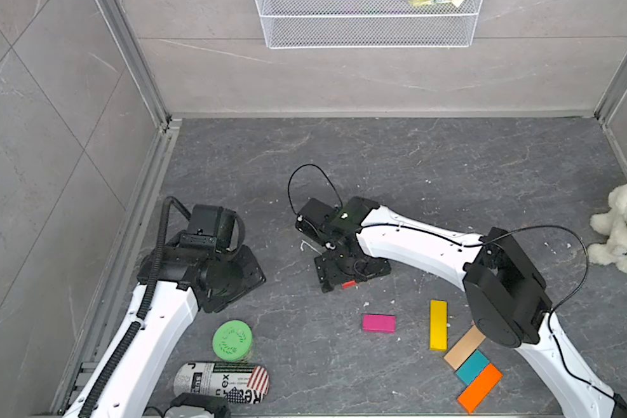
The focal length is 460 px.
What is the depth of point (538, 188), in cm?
108.7
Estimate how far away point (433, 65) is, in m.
1.155
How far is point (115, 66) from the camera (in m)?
1.063
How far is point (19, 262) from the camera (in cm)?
77.3
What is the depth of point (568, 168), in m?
1.127
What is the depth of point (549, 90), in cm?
121.3
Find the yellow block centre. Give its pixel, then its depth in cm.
(438, 329), 86.1 cm
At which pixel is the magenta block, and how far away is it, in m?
(378, 324), 0.881 m
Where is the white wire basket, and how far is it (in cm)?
(403, 8), 90.8 cm
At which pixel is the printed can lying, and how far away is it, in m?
(237, 382), 0.782 m
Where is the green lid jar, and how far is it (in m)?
(232, 340), 0.818 m
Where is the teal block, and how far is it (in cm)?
(473, 367), 82.1 cm
